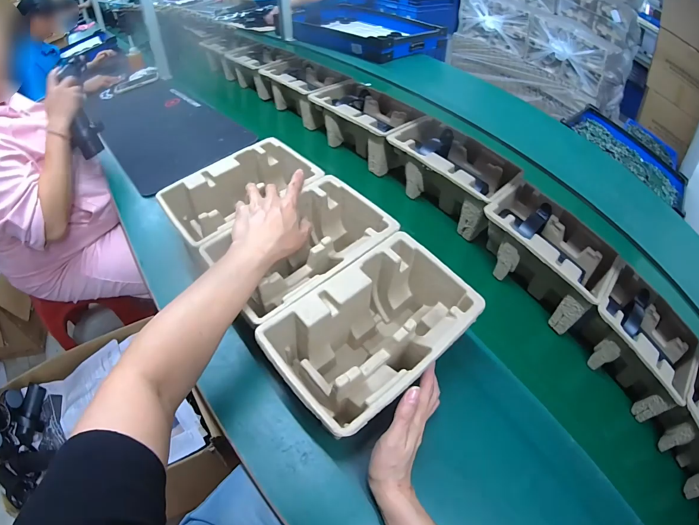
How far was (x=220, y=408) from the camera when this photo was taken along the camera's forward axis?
40.5cm

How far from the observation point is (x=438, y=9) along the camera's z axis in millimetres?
2282

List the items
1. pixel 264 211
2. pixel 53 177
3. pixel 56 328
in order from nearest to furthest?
pixel 264 211, pixel 53 177, pixel 56 328

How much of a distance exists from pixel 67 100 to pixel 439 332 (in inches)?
32.06

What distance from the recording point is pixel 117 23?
1.914m

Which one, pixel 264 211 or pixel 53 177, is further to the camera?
pixel 53 177

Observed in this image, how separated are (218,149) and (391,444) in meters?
0.683

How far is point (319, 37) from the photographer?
3.923ft

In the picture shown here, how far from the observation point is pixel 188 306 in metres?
0.321

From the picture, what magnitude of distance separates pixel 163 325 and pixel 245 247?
0.426 ft

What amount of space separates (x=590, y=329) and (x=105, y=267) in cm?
100.1

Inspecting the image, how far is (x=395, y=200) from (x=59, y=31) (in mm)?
1493

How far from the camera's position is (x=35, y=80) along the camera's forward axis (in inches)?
31.24

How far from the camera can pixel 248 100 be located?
38.82 inches

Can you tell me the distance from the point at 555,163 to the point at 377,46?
69.3 cm

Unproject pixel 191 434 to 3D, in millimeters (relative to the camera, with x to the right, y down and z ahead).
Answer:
(-359, 416, 739)

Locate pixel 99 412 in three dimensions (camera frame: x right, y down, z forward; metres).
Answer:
(-0.194, 0.125, 0.224)

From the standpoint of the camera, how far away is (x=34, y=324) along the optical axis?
1.097 m

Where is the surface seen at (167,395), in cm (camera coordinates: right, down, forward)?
(-15.7, 12.1, 27.9)

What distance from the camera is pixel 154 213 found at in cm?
62.1

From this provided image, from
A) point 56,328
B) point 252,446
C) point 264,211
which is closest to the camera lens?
point 252,446

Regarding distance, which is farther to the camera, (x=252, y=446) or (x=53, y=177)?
(x=53, y=177)

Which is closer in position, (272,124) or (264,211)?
(264,211)
